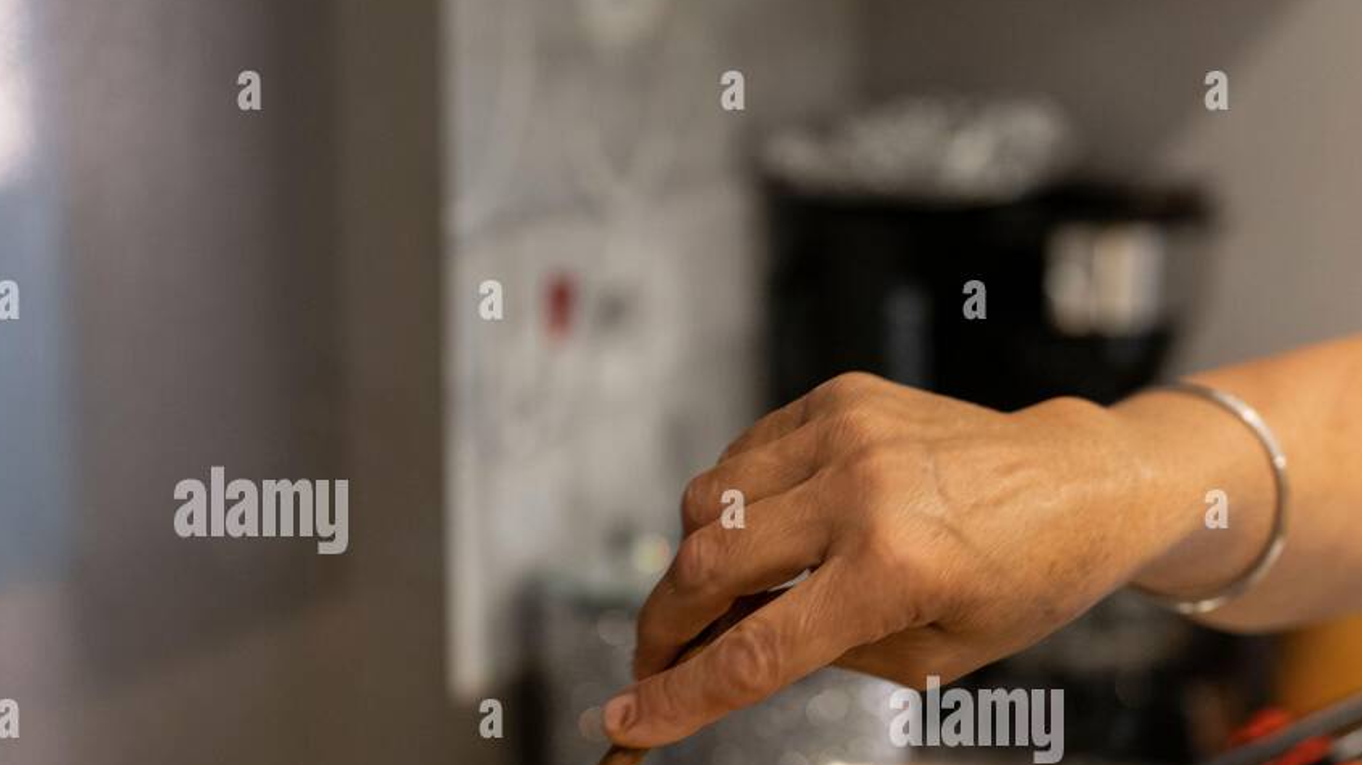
The distance from the camera to the surface at (1353, 417) is 126 centimeters.
The z-distance from the camera to the surface at (940, 551) is 108 centimeters.
The silver bangle bracelet sits 124 centimeters from the camera.
Checking the surface at (497, 762) against the surface at (163, 121), the farther from the camera turns out to be the surface at (497, 762).
The distance from the silver bangle bracelet @ (1278, 501) to the surface at (940, 551) is 20 centimeters.
